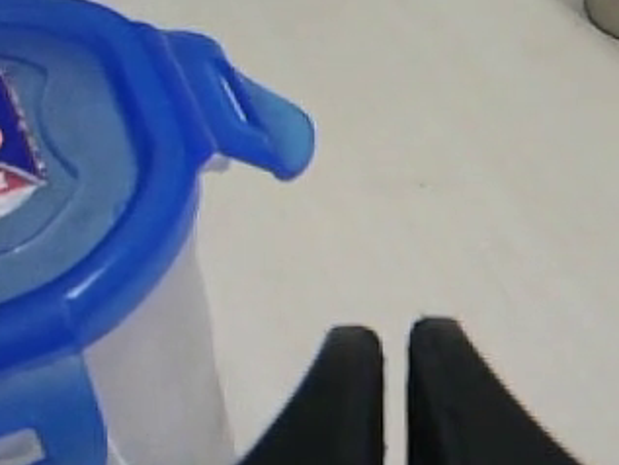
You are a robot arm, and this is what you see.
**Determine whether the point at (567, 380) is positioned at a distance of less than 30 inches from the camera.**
Yes

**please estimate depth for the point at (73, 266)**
About 5.1 inches

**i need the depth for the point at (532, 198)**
About 14.4 inches

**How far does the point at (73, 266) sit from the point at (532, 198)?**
About 10.3 inches

